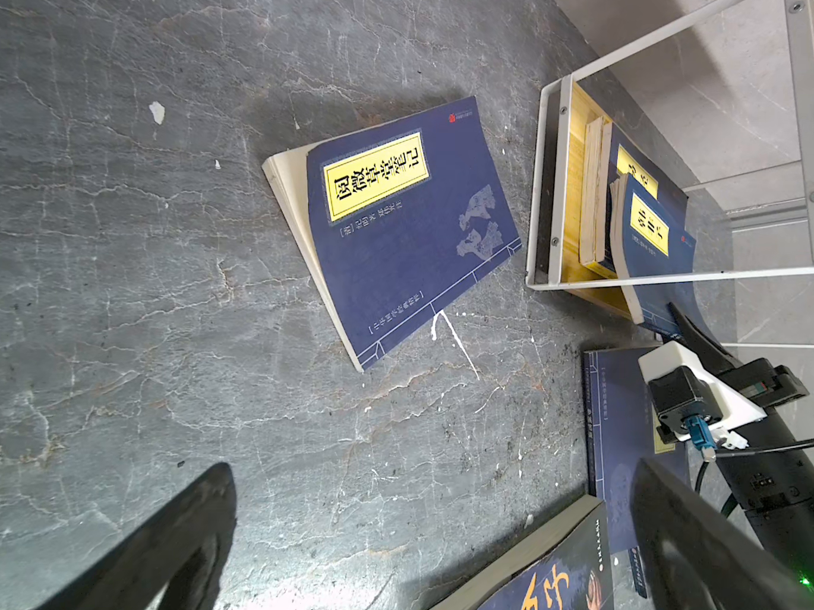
- If a tape measure were stretched from the label book at column 545, row 589 to the navy yellow-label book at column 410, row 215, which way would it unroll in the image, left or right?
= left
- In image coordinates where y increases downward, which object has the bigger y value: the label book at column 545, row 589 or the navy yellow-label book at column 410, row 215?
= the label book
- In top-left-origin pixel coordinates, is the y of the label book at column 545, row 589 minus the y of the navy yellow-label book at column 410, row 215 negative or positive?
= positive
- If someone at the camera is told to take the rightmost of the two, which do they pick, the label book at column 545, row 589 or the navy yellow-label book at column 410, row 215?
= the label book
